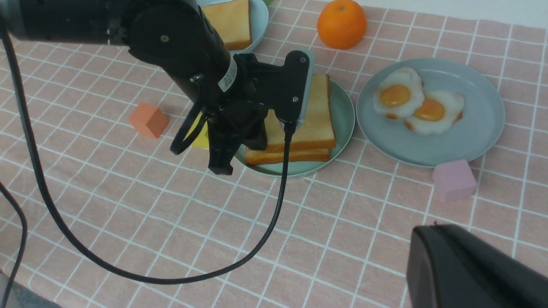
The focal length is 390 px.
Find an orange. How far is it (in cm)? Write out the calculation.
Position in the image: (341, 24)
Opposite edges: (317, 24), (367, 24)
Size in pixels = 367 - 317 = 50 px
Physical size ~ 7.7 cm
Depth = focal length * physical size / size in pixels = 390 * 7.7 / 50 = 60.1 cm
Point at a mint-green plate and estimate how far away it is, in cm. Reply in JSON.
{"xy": [343, 124], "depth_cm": 54.5}
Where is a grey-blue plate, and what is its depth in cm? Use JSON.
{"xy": [480, 128], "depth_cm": 50.9}
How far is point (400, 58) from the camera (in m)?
0.603
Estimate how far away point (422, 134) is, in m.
0.519
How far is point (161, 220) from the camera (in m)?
0.516
